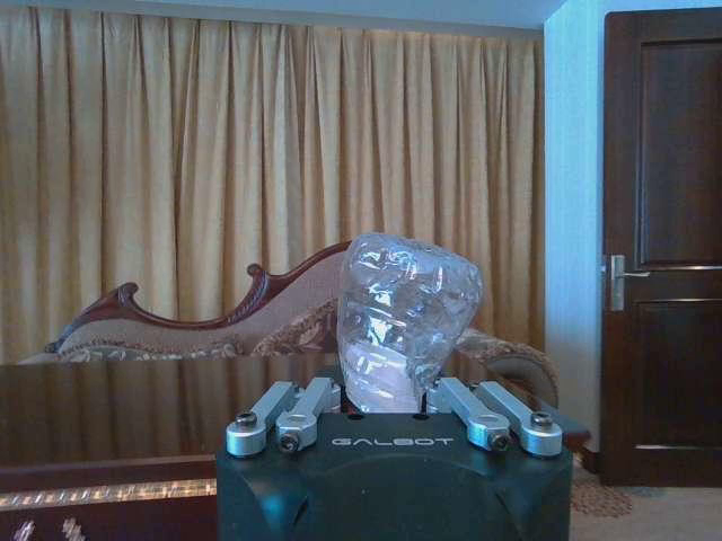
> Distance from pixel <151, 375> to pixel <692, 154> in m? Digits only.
2.2
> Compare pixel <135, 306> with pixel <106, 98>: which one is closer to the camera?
pixel <135, 306>
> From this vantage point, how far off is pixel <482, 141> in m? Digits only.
2.7
